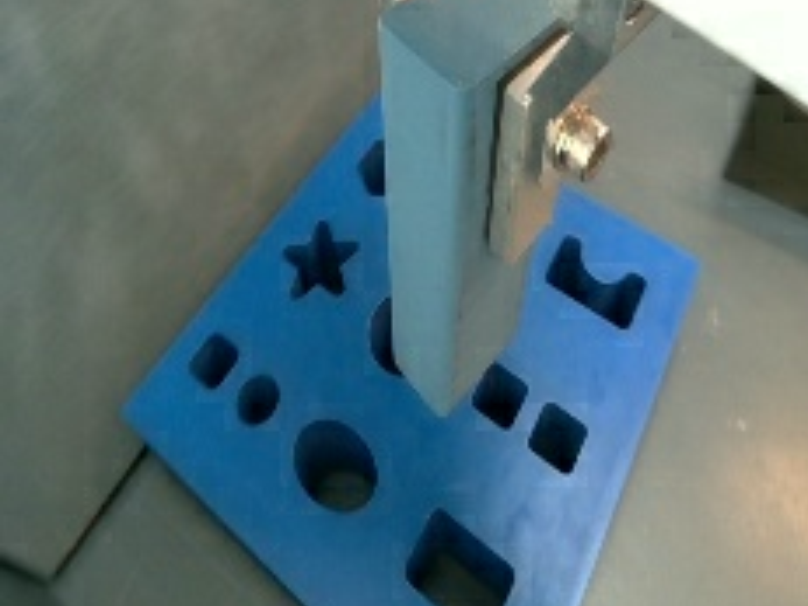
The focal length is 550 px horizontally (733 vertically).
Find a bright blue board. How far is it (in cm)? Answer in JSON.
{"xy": [494, 513], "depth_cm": 25.2}
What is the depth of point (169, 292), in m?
0.337
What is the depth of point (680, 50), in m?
0.479
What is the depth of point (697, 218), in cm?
39.2
